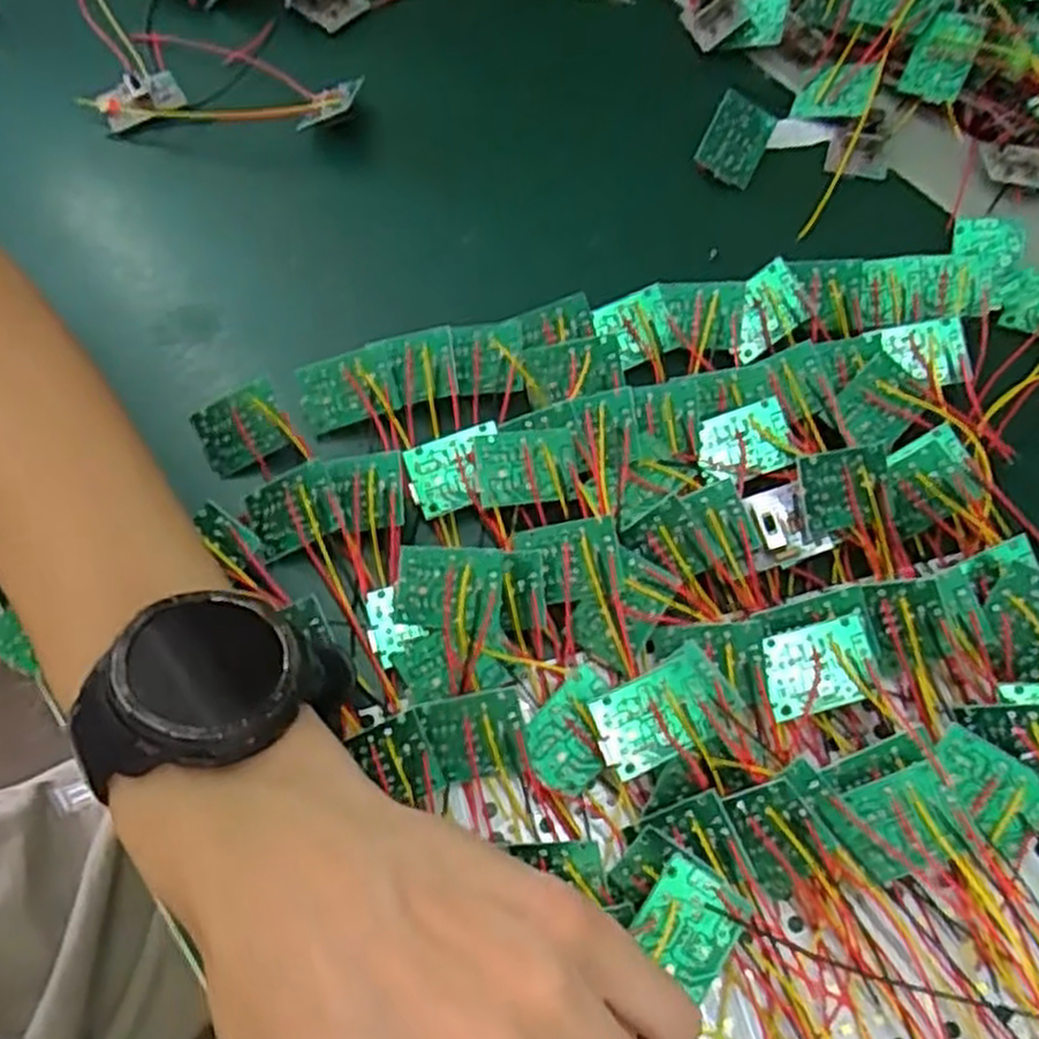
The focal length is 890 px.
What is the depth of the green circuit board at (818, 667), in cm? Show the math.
Endpoints: (765, 683), (873, 654)
True span ≈ 3.5 cm
Span in the image = √((873 − 765)² + (683 − 654)²) = 112 px
Distance from the camera = focal length × true span / span in the image = 890 × 3.5 / 112 = 27.8 cm
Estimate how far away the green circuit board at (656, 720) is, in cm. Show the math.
Endpoints: (600, 751), (723, 675)
True span ≈ 4.4 cm
Span in the image = √((723 − 600)² + (751 − 675)²) = 145 px
Distance from the camera = focal length × true span / span in the image = 890 × 4.4 / 145 = 27.0 cm
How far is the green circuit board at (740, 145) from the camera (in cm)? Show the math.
Endpoints: (754, 102), (716, 180)
True span ≈ 3.8 cm
Span in the image = √((754 − 716)² + (180 − 102)²) = 87 px
Distance from the camera = focal length × true span / span in the image = 890 × 3.8 / 87 = 38.9 cm
